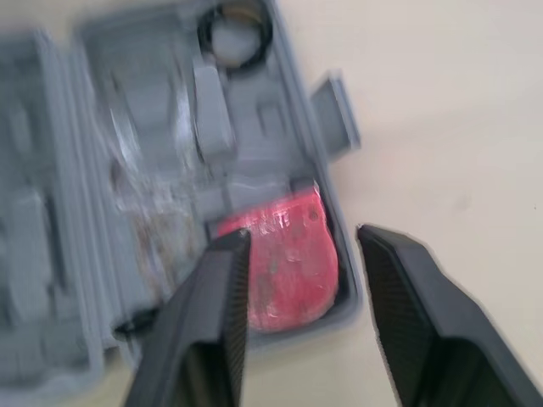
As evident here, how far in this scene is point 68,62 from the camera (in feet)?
0.61

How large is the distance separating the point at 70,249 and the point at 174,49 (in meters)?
0.13

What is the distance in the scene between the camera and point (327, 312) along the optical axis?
0.17 metres

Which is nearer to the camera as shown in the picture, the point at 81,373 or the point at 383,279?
the point at 383,279

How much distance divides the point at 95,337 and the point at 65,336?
0.02m

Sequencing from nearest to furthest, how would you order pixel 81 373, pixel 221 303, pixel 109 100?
1. pixel 221 303
2. pixel 81 373
3. pixel 109 100

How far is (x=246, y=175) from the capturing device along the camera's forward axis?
0.19 meters

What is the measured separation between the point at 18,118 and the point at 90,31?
0.208 ft

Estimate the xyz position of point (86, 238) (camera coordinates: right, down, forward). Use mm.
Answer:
(-94, 18, 168)

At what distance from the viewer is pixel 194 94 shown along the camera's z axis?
0.19 meters

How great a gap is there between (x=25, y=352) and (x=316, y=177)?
0.17 metres

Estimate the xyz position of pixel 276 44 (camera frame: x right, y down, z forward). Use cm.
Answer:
(0.2, -9.2, 19.4)

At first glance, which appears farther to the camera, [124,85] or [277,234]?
[124,85]

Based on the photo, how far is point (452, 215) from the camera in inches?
7.69

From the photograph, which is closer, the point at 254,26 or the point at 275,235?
the point at 275,235

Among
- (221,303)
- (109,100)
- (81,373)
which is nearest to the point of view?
(221,303)

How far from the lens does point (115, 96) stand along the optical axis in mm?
196

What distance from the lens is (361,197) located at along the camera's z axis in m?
0.20

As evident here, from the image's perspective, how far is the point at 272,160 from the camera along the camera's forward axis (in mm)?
187

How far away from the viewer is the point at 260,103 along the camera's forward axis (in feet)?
0.63

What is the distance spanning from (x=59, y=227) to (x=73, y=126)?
0.179ft

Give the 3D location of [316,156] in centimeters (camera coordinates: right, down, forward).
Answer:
(2.3, -2.5, 18.0)

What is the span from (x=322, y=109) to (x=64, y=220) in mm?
147
